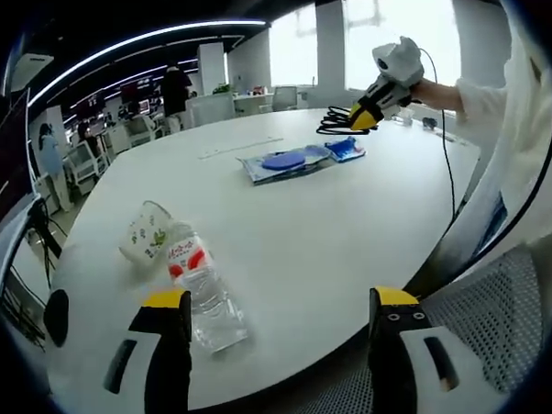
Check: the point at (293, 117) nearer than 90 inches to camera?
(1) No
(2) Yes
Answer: (2)
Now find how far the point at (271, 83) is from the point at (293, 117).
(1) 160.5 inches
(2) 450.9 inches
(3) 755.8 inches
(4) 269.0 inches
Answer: (1)
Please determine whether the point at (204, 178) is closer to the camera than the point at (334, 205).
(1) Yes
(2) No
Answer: (2)
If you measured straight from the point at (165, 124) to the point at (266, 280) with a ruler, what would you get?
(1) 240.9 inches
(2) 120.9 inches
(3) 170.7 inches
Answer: (2)
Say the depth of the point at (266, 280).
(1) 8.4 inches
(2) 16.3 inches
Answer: (1)
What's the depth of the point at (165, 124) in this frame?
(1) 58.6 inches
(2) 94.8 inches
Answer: (2)
